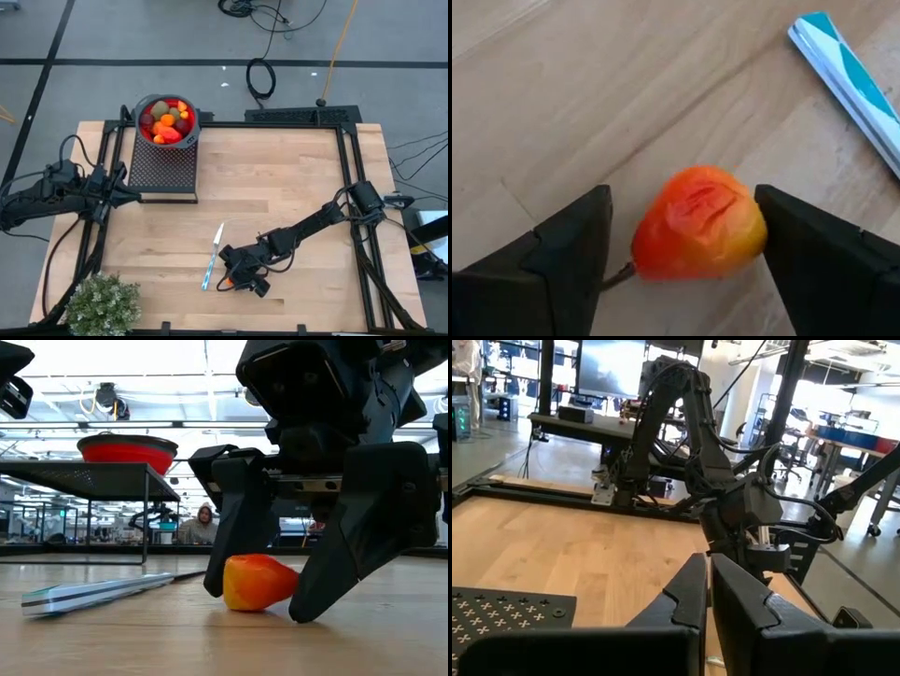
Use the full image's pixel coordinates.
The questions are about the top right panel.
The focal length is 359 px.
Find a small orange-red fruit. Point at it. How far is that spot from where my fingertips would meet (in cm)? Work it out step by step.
Where the fingertips would meet: at (681, 199), depth ~ 10.9 cm
Small orange-red fruit: at (699, 222), depth ~ 8.4 cm
Forward = object depth - fingertip depth = 8.4 - 10.9 = -2.5 cm
Right of the fingertips ~ 0.2 cm
Down from the fingertips ~ 0.1 cm
Distance = sqrt(forward**2 + right**2 + down**2) = sqrt((-2.5)**2 + 0.2**2 + 0.1**2) = 2.5 cm
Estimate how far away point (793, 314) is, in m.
0.084
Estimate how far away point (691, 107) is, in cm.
12.5
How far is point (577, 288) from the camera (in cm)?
7.3
